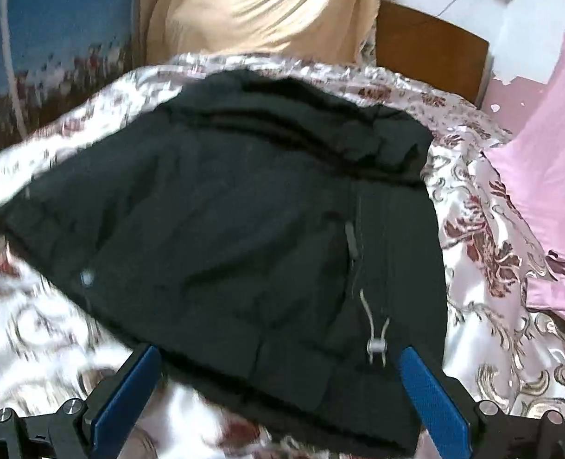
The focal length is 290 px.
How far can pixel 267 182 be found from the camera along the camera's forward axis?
317 millimetres

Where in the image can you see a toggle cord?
(377, 347)

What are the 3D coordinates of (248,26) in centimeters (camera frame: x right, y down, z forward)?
(-16.0, -101.4, 115.2)

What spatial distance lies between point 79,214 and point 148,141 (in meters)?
0.170

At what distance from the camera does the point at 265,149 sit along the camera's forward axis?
403mm

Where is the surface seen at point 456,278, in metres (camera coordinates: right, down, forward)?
(0.181, 0.045, 0.255)

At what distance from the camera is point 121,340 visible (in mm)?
166

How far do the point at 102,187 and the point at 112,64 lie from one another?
1.222 metres

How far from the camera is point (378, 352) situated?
0.523 ft

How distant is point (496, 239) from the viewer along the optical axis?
0.352 m

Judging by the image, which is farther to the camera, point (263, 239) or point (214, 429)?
point (263, 239)

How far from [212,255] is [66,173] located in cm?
23.0

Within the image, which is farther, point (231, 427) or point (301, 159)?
point (301, 159)

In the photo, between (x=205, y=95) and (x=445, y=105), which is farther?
(x=445, y=105)

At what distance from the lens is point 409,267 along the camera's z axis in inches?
9.02

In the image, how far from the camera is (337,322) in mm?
175

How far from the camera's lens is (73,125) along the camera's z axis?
0.429 m

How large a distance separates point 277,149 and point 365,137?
141mm
